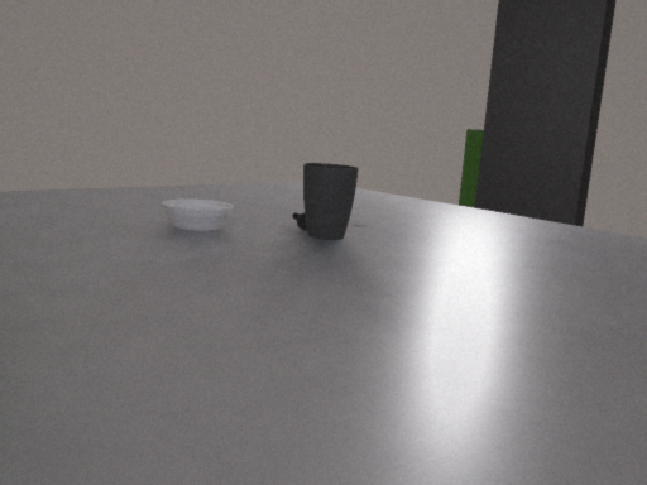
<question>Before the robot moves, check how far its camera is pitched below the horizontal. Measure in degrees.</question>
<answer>11</answer>
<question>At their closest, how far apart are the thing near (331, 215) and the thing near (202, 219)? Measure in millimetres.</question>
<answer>95</answer>
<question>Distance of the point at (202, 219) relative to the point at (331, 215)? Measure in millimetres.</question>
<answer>164</answer>
